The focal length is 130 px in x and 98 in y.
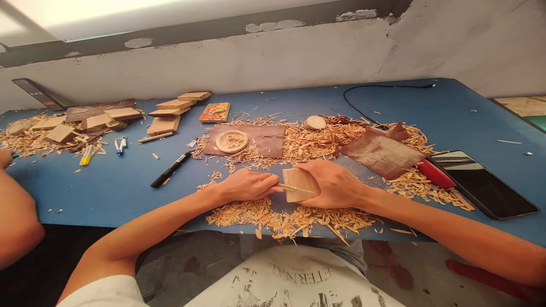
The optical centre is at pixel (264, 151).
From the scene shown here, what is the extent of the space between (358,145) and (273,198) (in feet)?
0.88

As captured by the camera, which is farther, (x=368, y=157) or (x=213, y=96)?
(x=213, y=96)

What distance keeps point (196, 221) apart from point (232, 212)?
0.08 metres

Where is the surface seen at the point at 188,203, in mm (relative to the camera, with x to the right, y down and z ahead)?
(-146, 133, 259)

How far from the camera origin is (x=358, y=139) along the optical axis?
34.0cm

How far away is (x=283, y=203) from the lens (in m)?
0.29

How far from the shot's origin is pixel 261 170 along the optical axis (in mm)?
337

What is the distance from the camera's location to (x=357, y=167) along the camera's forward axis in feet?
1.04

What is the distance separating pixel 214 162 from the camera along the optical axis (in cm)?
36.5

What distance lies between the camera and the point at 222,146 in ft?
1.23

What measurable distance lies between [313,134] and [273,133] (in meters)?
0.11

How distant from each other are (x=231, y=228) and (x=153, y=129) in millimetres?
453

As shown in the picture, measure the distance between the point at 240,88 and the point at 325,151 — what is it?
1.549 feet

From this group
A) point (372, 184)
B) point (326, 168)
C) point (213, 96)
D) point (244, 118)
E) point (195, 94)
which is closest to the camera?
point (326, 168)

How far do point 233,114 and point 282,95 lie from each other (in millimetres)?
202

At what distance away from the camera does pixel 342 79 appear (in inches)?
19.48

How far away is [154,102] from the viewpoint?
1.959ft

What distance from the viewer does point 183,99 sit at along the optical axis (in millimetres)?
491

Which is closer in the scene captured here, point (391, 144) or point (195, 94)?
point (391, 144)

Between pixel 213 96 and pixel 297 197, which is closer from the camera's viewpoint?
pixel 297 197

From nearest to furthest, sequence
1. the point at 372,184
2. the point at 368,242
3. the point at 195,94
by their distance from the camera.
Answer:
the point at 372,184, the point at 195,94, the point at 368,242

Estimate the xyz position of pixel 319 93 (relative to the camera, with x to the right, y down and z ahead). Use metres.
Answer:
(0.196, -0.281, 0.483)

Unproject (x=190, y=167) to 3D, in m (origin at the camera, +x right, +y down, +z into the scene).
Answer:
(-0.202, 0.055, 0.367)
